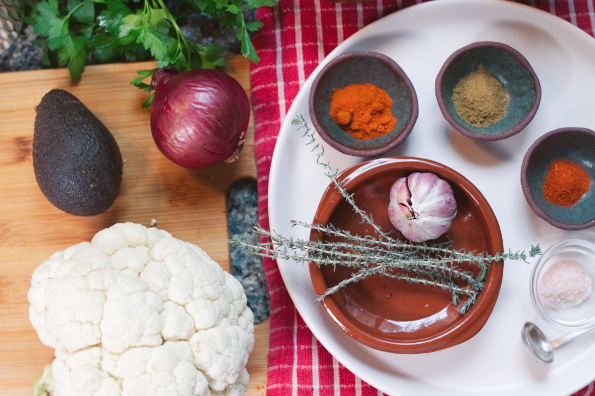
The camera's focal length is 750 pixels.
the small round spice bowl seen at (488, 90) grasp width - 0.080 meters
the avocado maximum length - 0.096 meters
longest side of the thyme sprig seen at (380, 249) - 0.220 meters
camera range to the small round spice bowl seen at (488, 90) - 0.574 meters
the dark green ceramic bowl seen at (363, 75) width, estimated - 0.081 meters
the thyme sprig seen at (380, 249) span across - 0.030 meters
